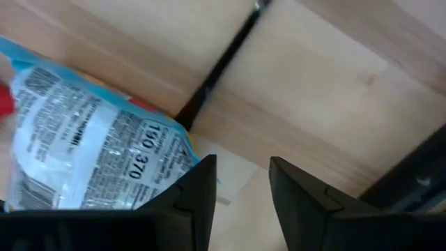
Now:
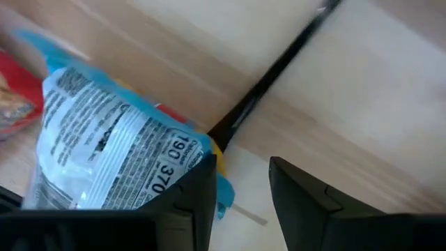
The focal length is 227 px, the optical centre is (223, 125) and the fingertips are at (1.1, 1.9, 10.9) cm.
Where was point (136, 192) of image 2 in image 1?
[115, 179]
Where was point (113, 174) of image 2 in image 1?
[92, 165]
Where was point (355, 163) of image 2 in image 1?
[301, 144]
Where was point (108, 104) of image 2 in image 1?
[80, 100]
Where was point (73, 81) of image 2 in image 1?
[42, 81]
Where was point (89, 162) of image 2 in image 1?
[68, 156]
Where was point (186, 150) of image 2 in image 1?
[160, 139]
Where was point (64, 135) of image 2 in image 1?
[39, 133]
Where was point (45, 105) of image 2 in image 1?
[16, 105]
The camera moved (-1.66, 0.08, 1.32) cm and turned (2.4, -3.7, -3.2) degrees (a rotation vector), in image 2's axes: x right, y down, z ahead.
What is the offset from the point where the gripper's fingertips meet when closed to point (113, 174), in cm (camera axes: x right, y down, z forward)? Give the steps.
Match in image 1: (92, 165)
Lens distortion: too large to triangulate
Depth by eye ≈ 10.0 cm
Right of the camera = (x − centre x) × depth / focal length = (113 − 223) × 10.0 / 227 = -4.8 cm
Down from the camera = (y − centre y) × depth / focal length = (174 − 125) × 10.0 / 227 = 2.2 cm
Offset = (right, down, depth) − fingertips = (-4.8, 2.2, 10.0) − (1.1, 1.9, 10.9) = (-5.9, 0.3, -0.9) cm
Between the fingers? no
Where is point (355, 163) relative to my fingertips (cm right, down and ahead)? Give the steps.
Match in image 1: (301, 144)
Lens distortion: small
Without the rotation = (301, 144) rotated by (-2.4, 3.7, 3.2) degrees = (317, 159)
Parallax in x = 317 − 355 = -38 px
Pixels from centre = 317 − 223 = 94 px
Depth = (focal length × move right − pixels from centre × move ahead) / parallax = (227 × (-1.66) − 94 × 1.32) / (-38) = (-376.82 − 124.08) / (-38) = -500.9 / (-38) = 13.2 cm
Right of the camera = (x − centre x) × depth / focal length = (355 − 223) × 13.2 / 227 = 7.7 cm
Down from the camera = (y − centre y) × depth / focal length = (163 − 125) × 13.2 / 227 = 2.2 cm
Offset = (right, down, depth) − fingertips = (7.7, 2.2, 13.2) − (1.1, 1.9, 10.9) = (6.6, 0.3, 2.3) cm
Between the fingers? no
